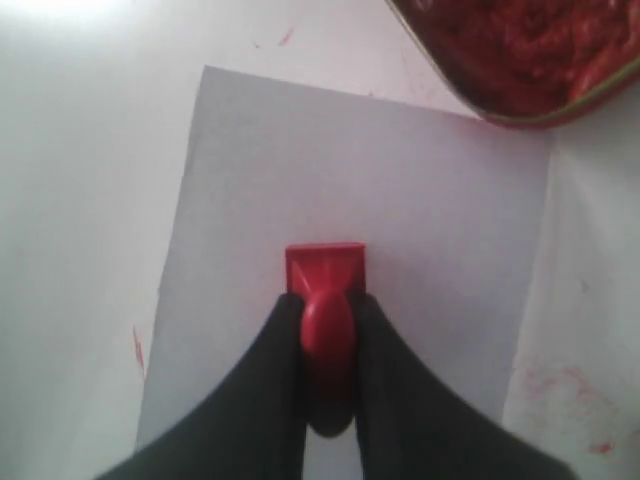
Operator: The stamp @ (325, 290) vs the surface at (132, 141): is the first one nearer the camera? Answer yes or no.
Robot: Yes
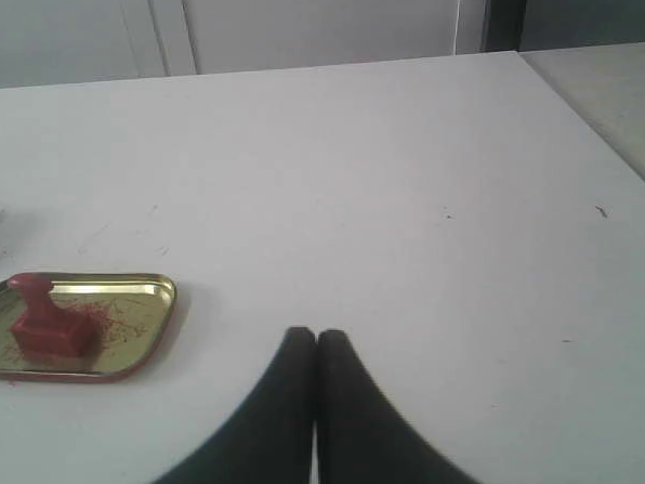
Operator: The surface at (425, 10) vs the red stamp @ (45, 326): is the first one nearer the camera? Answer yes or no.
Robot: No
